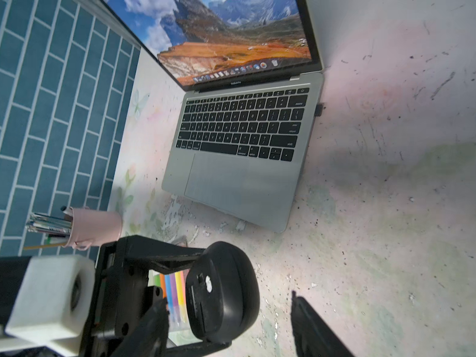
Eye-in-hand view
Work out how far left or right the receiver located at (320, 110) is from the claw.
Right: 12.9cm.
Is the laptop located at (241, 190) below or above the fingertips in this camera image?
Above.
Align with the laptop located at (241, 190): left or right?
Right.
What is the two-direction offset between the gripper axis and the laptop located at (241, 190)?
Right: 2.5cm, then down: 6.2cm.
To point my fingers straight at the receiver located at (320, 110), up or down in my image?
Up.
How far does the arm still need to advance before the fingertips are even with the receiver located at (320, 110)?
About 23.5cm.
